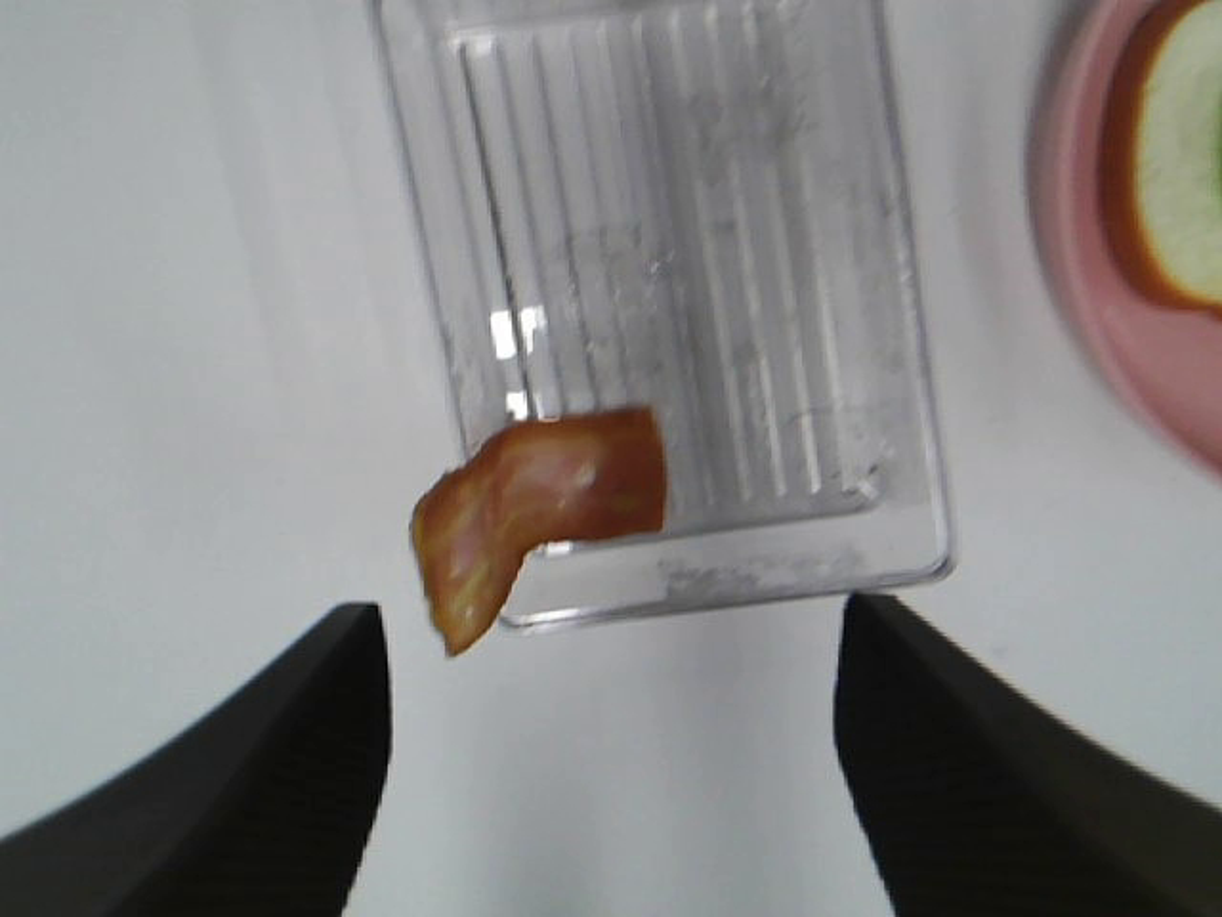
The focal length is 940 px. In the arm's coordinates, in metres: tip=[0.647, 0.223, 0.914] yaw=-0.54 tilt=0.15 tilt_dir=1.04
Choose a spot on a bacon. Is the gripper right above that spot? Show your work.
Bacon: pixel (583, 476)
Going straight down, the gripper lands at: (597, 393)
Error right in the picture ≈ -0.004 m
Error up in the picture ≈ -0.027 m
Picture right, in the arm's axes = (cos(yaw), sin(yaw)) = (cos(-0.54), sin(-0.54)) = (0.858, -0.514)
Picture up, in the arm's axes = (-sin(yaw), cos(yaw)) = (0.514, 0.858)
Move = error right × picture right + error up × picture up = -0.004 × (0.858, -0.514) + (-0.027) × (0.514, 0.858) = (-0.017, -0.021) m
Target = tip + move = (0.647, 0.223) + (-0.017, -0.021) = (0.630, 0.202) m
Distance to move = √((-0.017)² + (-0.021)²) = 0.027 m
Lined up (within 0.02 m)? 0.027 ≥ 0.02, so no
